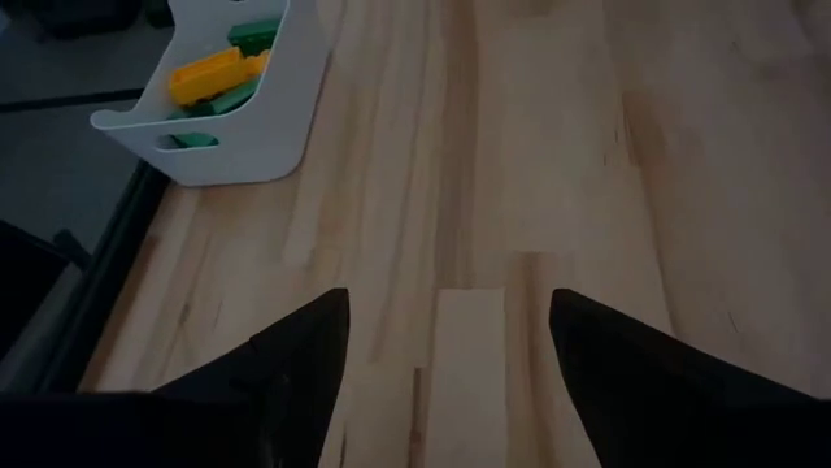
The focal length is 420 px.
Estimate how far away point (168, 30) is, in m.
2.262
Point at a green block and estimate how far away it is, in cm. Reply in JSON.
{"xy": [252, 37], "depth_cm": 40.8}
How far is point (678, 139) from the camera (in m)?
0.294
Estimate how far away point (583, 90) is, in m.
0.333
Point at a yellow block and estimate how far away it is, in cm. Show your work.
Position in the image: (212, 76)
Endpoints: (170, 92), (246, 62)
Apparent size = √((246 - 170)² + (92 - 62)²) = 82 px
Actual size ≈ 7.0 cm
Depth = focal length · actual size / apparent size = 420 · 7.0 / 82 = 35.9 cm
